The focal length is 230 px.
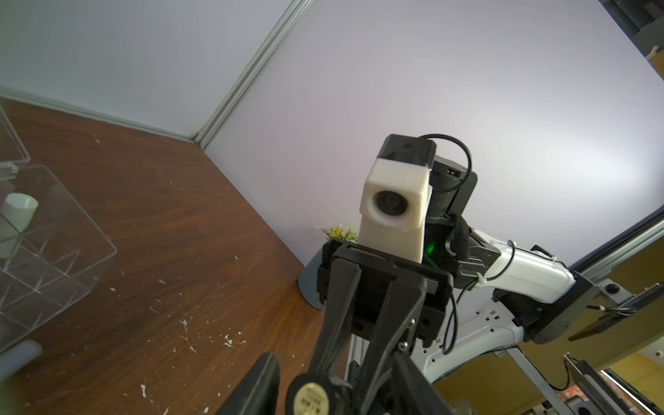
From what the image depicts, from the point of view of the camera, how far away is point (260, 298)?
1.530 ft

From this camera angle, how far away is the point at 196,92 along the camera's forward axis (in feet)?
1.993

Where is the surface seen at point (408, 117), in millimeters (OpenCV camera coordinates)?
(204, -270, 621)

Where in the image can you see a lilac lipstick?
(20,353)

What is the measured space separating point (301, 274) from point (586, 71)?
80.8 cm

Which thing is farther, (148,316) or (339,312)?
(148,316)

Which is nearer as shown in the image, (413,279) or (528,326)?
(413,279)

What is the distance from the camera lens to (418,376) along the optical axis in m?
0.078

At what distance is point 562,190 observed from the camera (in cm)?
57.6

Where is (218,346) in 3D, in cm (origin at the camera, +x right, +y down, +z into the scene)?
(-16.5, 16.3, 33.7)

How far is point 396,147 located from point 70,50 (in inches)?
22.70

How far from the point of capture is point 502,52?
560 millimetres

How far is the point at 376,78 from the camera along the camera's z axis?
2.044ft

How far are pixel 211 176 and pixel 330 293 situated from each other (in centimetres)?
62.1

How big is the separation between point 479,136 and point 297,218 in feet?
1.757

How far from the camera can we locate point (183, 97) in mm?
592

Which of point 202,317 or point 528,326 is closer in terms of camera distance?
point 202,317

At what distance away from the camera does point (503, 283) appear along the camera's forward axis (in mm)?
319
